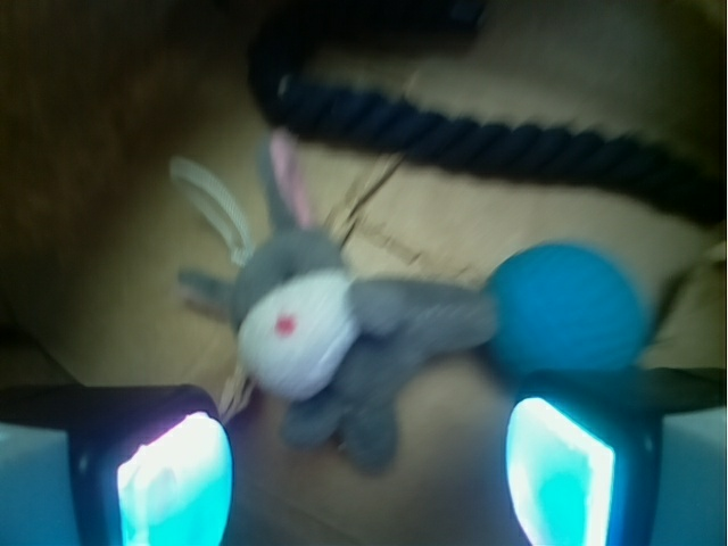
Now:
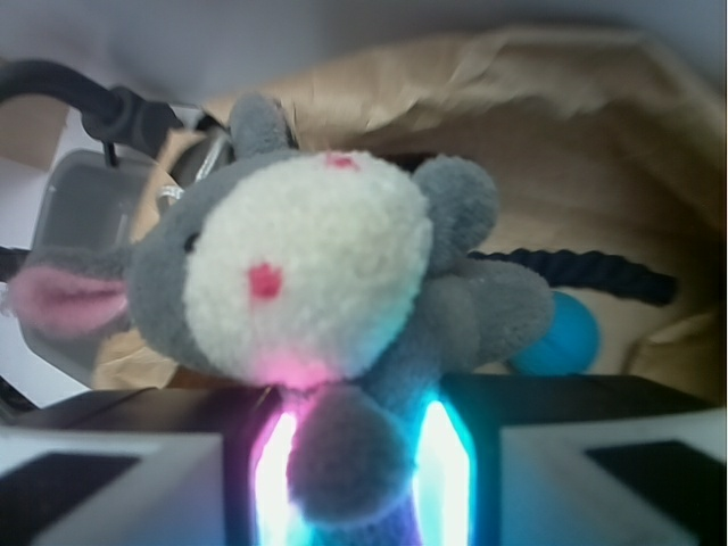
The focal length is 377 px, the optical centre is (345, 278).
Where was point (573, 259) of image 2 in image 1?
[606, 143]
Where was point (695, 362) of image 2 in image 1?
out of view
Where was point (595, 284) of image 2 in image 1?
[632, 184]
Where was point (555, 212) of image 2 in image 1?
[580, 82]
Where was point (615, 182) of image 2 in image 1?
[664, 43]
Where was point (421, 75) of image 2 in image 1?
out of view
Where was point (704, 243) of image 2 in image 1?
out of view
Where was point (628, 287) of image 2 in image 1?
[675, 193]
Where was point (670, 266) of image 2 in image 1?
[722, 177]
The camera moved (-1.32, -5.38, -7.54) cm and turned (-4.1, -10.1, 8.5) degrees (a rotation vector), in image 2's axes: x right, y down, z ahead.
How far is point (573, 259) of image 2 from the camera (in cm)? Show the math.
Same point in image 1: (606, 143)
Lens distortion: too large to triangulate
Estimated depth ≈ 16.7 cm
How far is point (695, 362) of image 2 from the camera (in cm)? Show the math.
Same point in image 1: out of view, so can't triangulate
Estimated depth ≈ 15.2 cm
